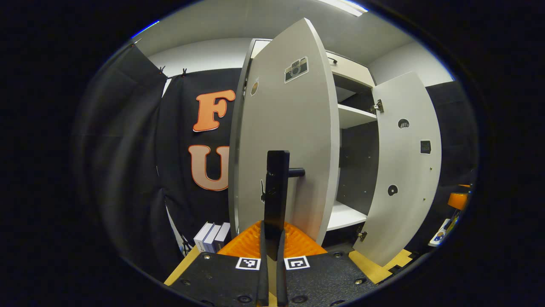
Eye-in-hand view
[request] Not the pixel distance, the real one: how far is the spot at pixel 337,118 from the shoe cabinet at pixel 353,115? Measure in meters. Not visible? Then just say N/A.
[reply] 0.453
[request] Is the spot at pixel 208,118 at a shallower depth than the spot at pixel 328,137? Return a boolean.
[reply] false
